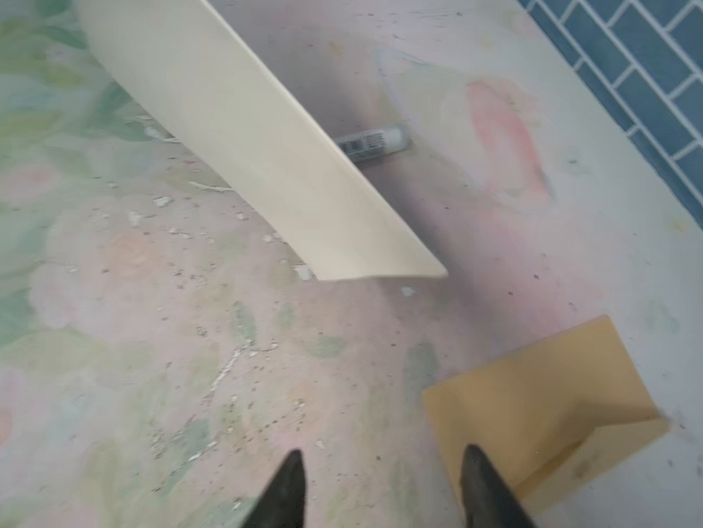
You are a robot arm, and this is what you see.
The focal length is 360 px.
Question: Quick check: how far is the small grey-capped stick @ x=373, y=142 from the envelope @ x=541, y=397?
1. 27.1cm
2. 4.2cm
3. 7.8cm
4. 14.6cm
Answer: 1.

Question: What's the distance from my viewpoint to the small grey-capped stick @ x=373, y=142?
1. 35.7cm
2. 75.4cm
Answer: 1.

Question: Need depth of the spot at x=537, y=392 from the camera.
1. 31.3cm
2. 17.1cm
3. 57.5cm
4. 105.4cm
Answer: 1.

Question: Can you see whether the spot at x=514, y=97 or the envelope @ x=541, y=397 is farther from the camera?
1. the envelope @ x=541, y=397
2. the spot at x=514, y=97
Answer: 2.

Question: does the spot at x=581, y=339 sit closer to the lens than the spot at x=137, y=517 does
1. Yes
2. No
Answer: 2.

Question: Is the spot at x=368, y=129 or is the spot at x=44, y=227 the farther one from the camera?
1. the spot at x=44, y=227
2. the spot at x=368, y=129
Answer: 2.

